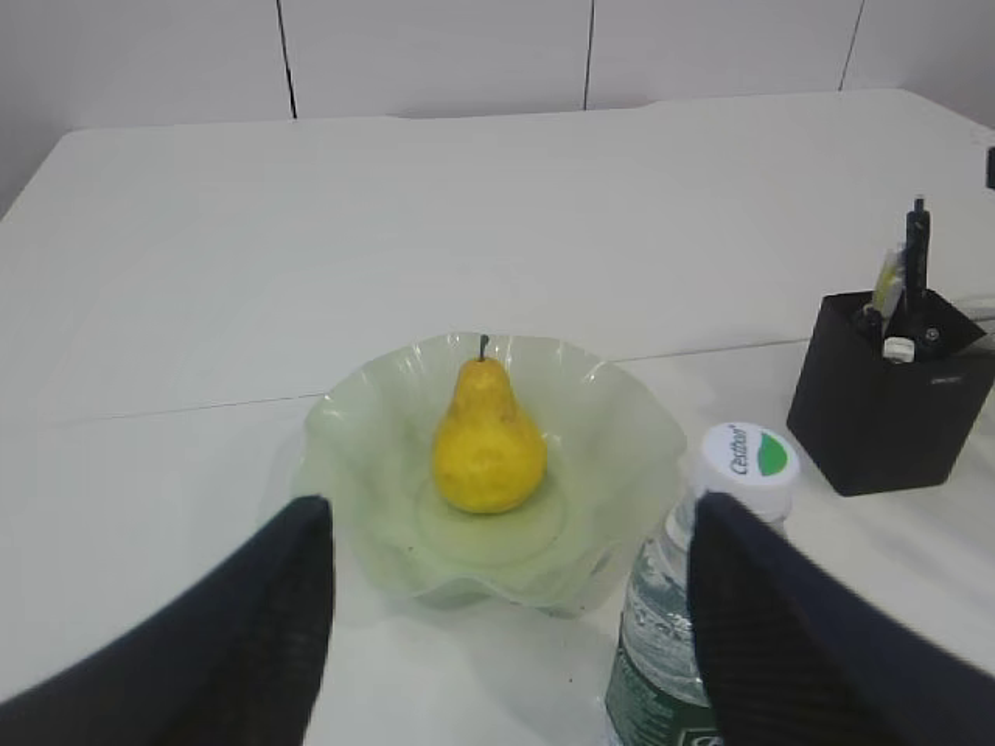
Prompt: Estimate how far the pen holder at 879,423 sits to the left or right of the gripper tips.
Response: right by 21.2 cm

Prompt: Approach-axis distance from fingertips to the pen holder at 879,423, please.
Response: 29.4 cm

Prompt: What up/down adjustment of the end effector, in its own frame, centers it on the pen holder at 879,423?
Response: down by 12.5 cm

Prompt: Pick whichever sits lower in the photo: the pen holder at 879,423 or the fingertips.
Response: the fingertips

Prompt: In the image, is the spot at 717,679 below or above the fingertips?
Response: below

